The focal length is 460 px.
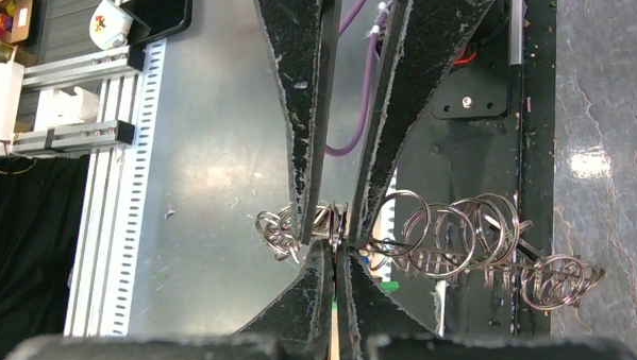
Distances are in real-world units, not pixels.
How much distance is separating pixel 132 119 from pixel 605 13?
58.3 cm

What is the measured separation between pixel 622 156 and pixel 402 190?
0.184 meters

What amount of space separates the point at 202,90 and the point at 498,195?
39.4 cm

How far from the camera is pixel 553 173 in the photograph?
39.1cm

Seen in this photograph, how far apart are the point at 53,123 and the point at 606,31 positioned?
2.509ft

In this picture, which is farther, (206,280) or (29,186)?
(29,186)

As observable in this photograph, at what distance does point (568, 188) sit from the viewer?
0.380 metres

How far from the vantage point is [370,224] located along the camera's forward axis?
0.124m

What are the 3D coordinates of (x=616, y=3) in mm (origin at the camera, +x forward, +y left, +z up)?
(388, -260, 154)

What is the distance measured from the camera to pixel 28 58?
7.646ft

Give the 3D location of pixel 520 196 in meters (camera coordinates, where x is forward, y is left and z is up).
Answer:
(0.400, -0.181, -0.015)

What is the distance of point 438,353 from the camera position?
3.2 centimetres

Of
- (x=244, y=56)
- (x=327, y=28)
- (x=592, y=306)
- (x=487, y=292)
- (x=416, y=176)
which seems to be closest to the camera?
(x=327, y=28)

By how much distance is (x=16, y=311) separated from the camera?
828 millimetres

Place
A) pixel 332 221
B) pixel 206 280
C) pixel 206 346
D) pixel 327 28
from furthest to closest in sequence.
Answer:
pixel 206 280
pixel 332 221
pixel 327 28
pixel 206 346

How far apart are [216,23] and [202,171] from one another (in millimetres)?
199

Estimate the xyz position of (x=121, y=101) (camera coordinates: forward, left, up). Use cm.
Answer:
(67.9, 28.3, 11.3)

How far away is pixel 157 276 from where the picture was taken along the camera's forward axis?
1.923ft

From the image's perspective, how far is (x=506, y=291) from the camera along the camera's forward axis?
0.387m

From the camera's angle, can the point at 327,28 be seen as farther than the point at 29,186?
No

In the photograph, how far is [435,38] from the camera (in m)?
0.091

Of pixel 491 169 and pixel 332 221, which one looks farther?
pixel 491 169

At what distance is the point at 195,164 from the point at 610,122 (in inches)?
17.98
